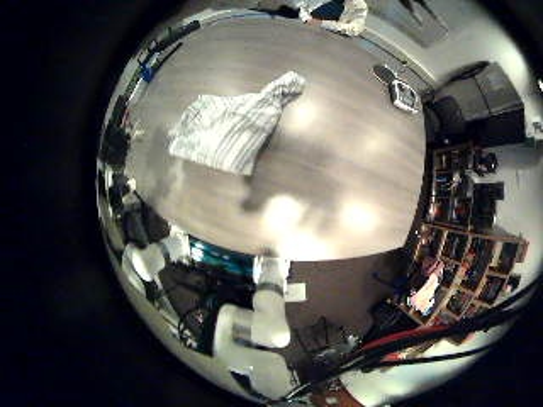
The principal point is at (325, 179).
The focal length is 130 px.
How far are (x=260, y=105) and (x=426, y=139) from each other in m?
1.700

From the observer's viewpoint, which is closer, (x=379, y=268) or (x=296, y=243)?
(x=296, y=243)

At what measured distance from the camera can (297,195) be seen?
39.3 centimetres

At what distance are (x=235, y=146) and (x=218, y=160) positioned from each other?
65 millimetres

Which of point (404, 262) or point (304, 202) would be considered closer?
point (304, 202)

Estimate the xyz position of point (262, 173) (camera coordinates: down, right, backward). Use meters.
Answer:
(-0.017, -0.195, -0.366)

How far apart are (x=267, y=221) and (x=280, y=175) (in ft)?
0.490

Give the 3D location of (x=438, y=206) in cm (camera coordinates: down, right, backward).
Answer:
(41.2, 173.6, -152.4)

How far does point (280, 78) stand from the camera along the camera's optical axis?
32.3 centimetres

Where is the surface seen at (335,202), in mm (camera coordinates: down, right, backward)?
(79, 32, -426)

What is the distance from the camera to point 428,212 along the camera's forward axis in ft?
5.150

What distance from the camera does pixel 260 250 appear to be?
349 mm

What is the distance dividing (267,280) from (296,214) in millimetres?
249

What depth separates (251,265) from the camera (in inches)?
16.03

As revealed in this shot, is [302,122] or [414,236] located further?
[414,236]

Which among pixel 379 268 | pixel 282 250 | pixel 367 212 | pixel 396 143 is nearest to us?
pixel 282 250

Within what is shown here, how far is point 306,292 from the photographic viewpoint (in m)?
1.094

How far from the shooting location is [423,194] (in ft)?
5.581

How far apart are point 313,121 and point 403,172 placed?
44.3 cm

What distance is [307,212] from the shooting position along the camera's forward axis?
1.309 ft

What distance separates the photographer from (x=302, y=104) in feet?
1.350

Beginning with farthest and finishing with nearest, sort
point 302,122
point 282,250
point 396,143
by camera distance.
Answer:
point 396,143 > point 302,122 > point 282,250

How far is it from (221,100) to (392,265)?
225.2 centimetres
